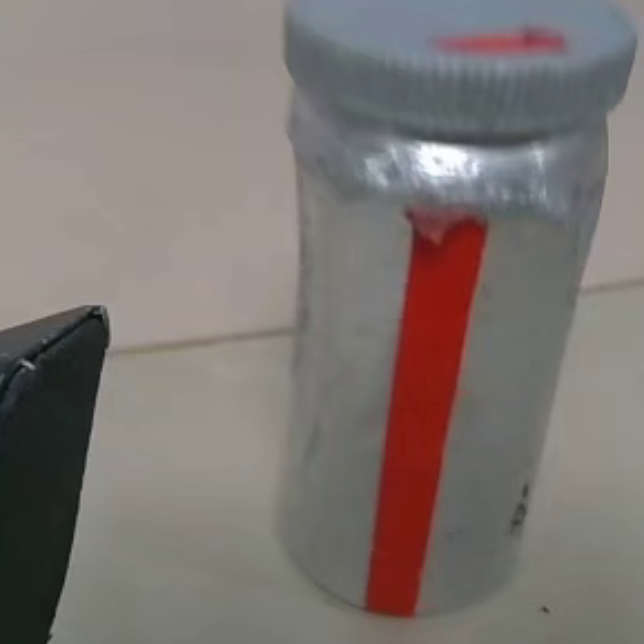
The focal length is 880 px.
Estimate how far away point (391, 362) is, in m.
0.131
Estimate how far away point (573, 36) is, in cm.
11.6
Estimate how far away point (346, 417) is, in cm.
14.2
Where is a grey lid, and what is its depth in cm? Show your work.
Location: (444, 47)
Endpoints: (286, 33), (632, 62)
Span in pixels = √((632 - 286)² + (62 - 33)²) = 347 px
True span ≈ 4.7 cm
Depth = focal length × true span / span in pixels = 880 × 4.7 / 347 = 11.9 cm
